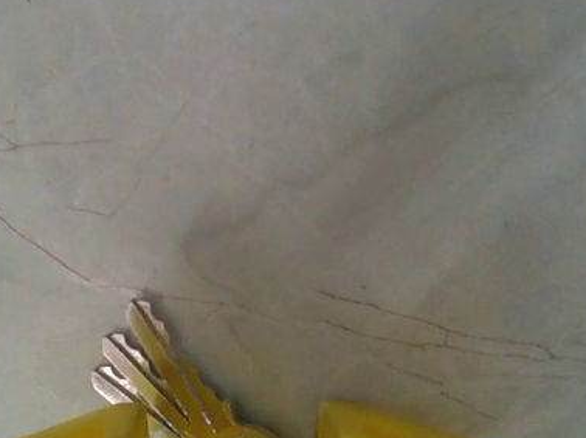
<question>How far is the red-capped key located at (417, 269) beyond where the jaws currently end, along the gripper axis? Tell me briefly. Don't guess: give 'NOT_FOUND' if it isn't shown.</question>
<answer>NOT_FOUND</answer>
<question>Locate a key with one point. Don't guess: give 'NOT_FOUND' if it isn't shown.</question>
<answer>(160, 373)</answer>
